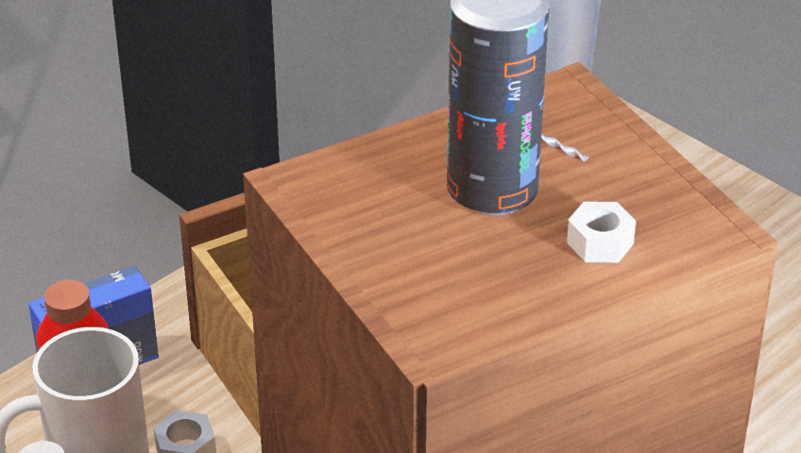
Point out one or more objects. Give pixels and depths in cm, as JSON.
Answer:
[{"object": "can", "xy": [496, 103], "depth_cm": 103.8}]

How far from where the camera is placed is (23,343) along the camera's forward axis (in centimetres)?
279.8

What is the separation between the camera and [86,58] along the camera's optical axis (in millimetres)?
3357

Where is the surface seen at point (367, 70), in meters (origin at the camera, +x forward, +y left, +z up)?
(3.331, 0.057, 0.272)

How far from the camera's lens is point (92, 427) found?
1234 millimetres

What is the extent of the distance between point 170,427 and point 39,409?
11.9cm

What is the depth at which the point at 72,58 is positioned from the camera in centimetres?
335.9

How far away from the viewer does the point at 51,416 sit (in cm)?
123.8

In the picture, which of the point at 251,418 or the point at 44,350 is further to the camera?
the point at 251,418

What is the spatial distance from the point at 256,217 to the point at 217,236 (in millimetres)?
223

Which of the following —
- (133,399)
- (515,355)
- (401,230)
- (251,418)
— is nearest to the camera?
(515,355)

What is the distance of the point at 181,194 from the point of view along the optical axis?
301.3 centimetres

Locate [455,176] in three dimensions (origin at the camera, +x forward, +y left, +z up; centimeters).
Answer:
(108.5, -3.1, 2.8)

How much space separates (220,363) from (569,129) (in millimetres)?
348

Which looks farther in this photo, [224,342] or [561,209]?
[224,342]

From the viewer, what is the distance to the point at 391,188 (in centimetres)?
111.3

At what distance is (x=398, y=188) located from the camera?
3.651ft

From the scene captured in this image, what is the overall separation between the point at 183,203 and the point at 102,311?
167.3 centimetres
